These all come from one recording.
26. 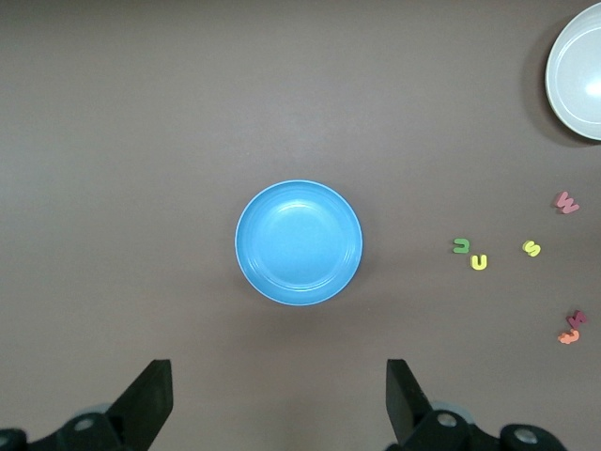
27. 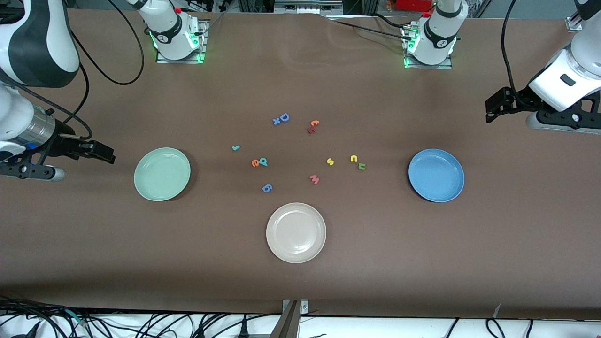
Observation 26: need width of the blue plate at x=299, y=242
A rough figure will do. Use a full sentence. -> The span of the blue plate at x=299, y=242 from edge to edge is 198 mm.
